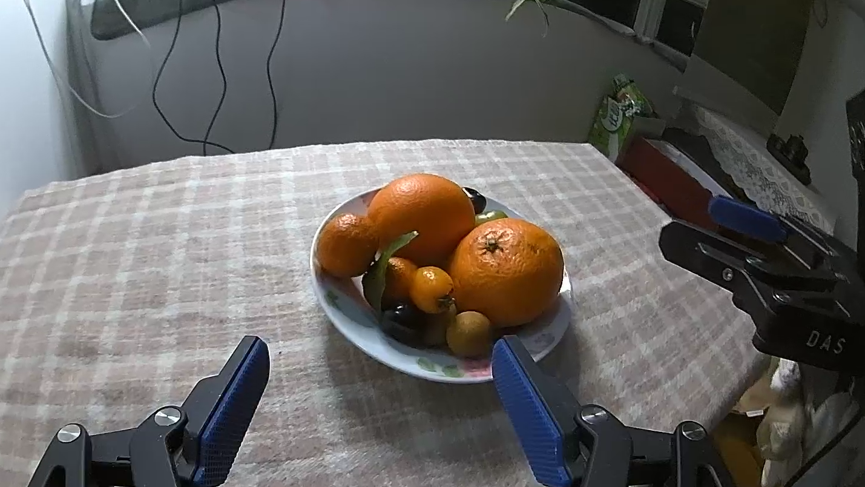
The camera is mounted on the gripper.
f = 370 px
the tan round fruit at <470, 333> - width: 2.6 centimeters
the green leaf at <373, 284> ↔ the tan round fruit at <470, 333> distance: 6.2 centimeters
